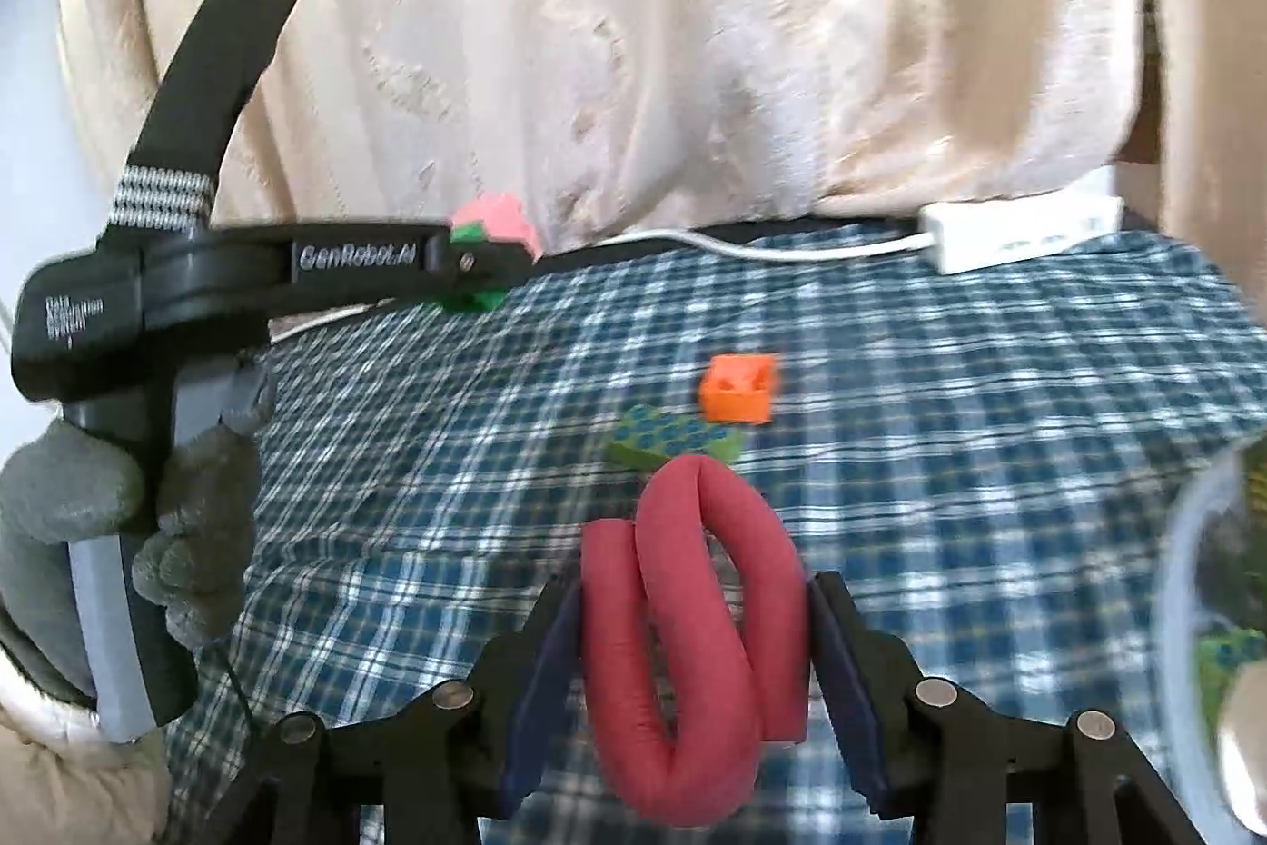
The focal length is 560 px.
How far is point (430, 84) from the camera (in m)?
0.380
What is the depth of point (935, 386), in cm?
27.2
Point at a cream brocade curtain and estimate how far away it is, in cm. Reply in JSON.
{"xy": [697, 2], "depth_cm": 27.8}
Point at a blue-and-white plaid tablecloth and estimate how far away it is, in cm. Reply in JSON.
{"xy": [1014, 456], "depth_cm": 22.5}
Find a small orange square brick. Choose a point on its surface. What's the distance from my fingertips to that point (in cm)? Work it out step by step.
Where the fingertips would meet: at (704, 594), depth ≈ 12.9 cm
Small orange square brick: at (739, 388), depth ≈ 26.9 cm
Ahead = object depth - fingertip depth = 26.9 - 12.9 = 14.0 cm
Right of the fingertips ≈ 1.8 cm
Down from the fingertips ≈ -6.1 cm
Straight-line distance = √(ahead² + right² + down²) = √(14.0² + 1.8² + (-6.1)²) = 15.4 cm
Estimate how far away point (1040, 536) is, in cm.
19.1
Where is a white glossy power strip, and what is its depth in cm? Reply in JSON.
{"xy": [1024, 229], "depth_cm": 33.8}
